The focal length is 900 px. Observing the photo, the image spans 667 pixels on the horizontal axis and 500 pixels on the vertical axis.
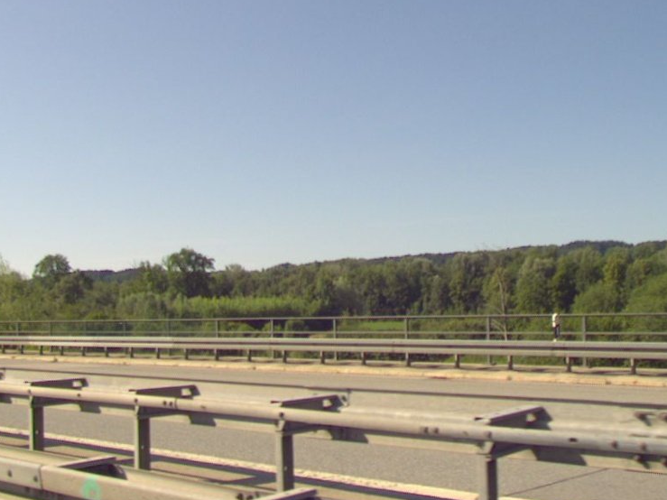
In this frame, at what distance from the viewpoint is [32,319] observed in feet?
167

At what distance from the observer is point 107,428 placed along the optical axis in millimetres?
9892

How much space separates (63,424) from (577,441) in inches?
304

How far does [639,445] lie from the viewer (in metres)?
3.70

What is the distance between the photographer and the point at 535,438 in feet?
12.9

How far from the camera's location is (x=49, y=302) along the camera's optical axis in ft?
167

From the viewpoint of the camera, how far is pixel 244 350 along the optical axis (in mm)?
23744

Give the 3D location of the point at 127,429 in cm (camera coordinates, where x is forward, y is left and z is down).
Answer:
(994, 232, 196)

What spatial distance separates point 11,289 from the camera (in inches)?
2014

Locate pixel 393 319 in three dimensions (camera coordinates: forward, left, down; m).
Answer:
(21.83, -1.44, 1.65)

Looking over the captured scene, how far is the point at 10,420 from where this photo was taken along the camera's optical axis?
10836 mm

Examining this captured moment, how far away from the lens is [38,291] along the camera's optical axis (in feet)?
169

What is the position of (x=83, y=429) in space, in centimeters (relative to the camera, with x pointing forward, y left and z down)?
(979, 278, 194)
